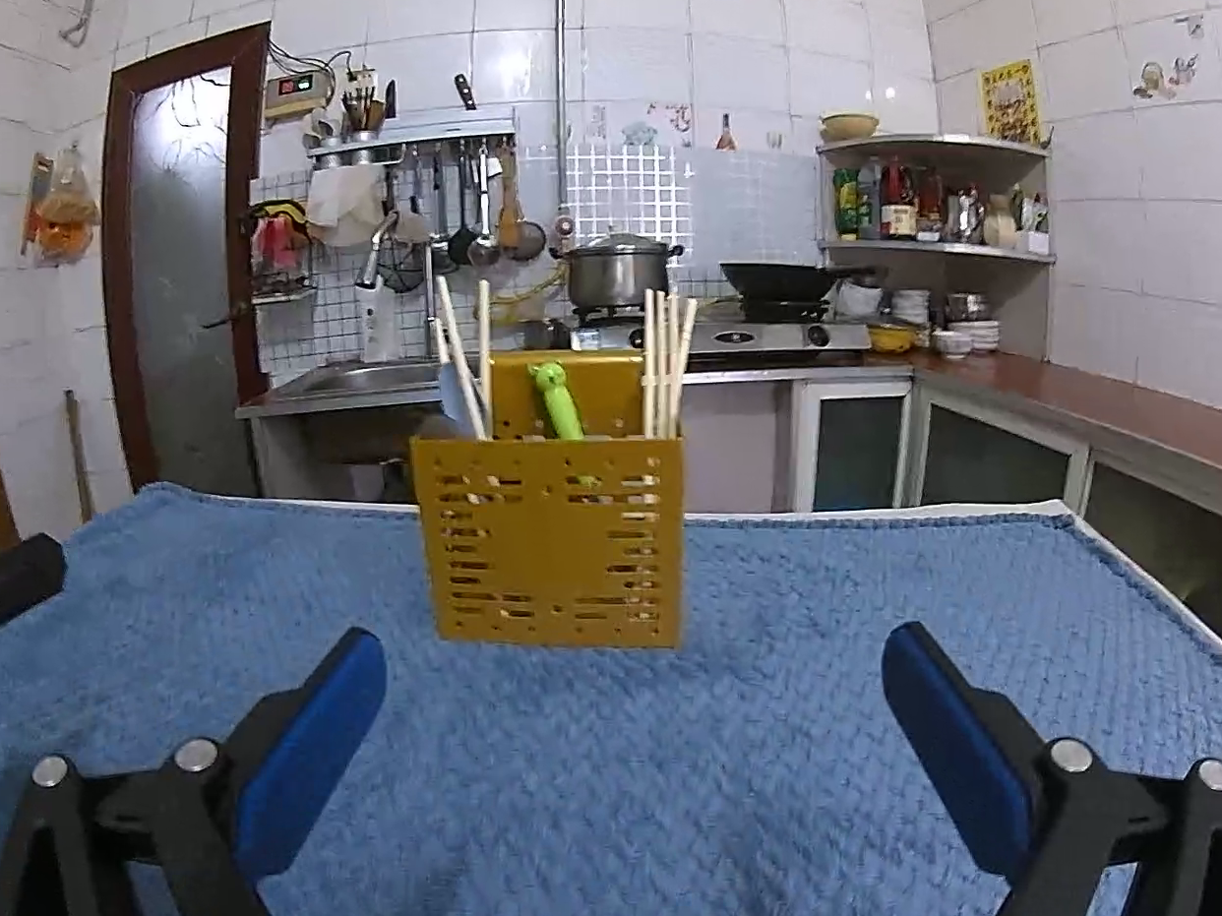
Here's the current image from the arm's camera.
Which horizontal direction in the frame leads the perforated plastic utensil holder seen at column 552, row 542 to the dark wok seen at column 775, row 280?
Right
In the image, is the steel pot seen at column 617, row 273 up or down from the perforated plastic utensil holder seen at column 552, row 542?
Up
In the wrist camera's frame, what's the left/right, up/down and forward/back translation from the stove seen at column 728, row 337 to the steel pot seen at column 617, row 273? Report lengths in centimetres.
24.5 cm to the left; 15.6 cm up; 3.3 cm forward
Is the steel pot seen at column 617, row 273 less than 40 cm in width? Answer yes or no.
Yes
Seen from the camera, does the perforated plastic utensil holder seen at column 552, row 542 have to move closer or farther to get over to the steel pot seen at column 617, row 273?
Farther
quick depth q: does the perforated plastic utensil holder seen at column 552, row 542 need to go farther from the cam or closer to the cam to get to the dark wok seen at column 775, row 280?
Farther
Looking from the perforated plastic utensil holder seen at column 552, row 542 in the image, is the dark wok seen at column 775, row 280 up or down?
Up
